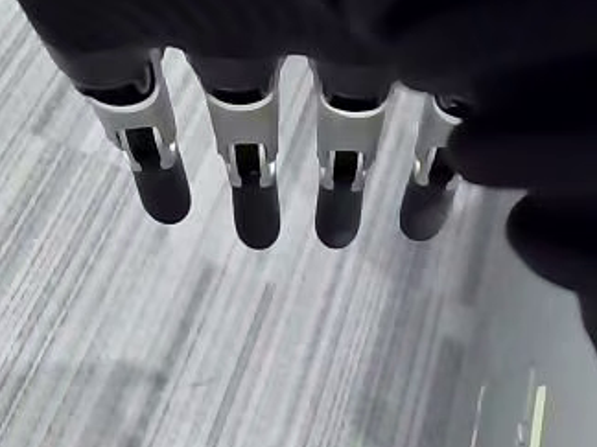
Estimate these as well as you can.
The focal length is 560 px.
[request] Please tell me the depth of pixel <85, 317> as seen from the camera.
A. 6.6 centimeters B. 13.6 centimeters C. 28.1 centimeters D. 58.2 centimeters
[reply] D
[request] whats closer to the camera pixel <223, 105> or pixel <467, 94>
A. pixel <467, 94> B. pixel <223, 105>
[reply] A
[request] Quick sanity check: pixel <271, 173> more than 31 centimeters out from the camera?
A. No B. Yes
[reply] A
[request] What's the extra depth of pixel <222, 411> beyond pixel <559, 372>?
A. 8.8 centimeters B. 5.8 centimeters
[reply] A
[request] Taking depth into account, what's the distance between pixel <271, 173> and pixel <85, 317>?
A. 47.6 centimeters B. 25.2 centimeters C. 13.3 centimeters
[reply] A
